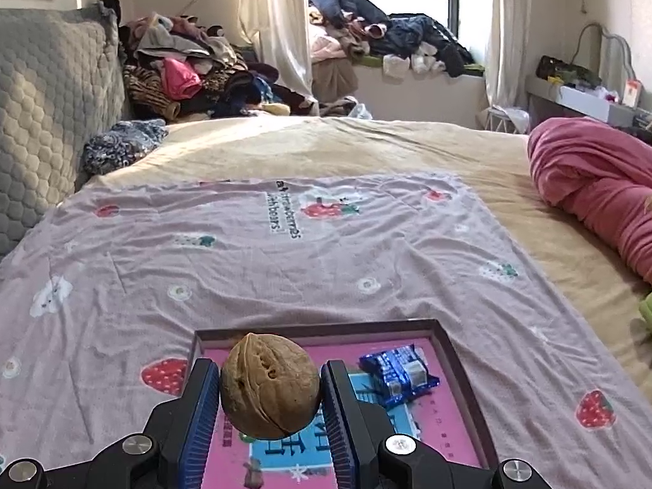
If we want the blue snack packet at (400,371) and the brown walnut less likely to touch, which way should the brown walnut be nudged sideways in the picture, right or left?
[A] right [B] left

B

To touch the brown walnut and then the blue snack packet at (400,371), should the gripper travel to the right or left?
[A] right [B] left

A

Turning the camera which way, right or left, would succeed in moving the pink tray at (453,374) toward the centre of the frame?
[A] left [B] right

B

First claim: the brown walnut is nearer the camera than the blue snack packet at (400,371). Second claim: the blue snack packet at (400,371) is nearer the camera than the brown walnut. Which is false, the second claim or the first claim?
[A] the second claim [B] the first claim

A

